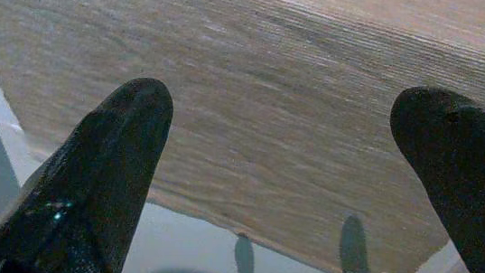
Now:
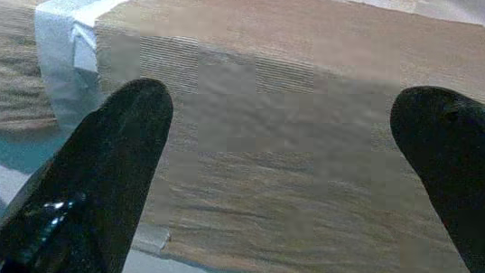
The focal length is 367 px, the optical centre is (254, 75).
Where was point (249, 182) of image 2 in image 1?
hidden
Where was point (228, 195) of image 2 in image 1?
hidden
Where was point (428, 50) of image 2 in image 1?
out of view
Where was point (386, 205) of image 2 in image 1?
[261, 142]
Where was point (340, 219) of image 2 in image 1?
[218, 153]
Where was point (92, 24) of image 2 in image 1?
out of view
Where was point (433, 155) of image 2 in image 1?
on the gripper
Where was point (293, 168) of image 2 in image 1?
hidden
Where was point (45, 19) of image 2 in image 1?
out of view
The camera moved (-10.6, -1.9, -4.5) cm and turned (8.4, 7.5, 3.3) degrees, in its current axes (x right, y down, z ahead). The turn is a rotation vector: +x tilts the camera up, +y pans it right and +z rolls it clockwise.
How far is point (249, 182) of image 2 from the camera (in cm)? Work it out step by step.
Match in image 1: hidden, so can't triangulate
Depth ~ 25.1 cm
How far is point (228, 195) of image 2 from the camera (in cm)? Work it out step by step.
Match in image 1: hidden, so can't triangulate
Depth ~ 26.1 cm
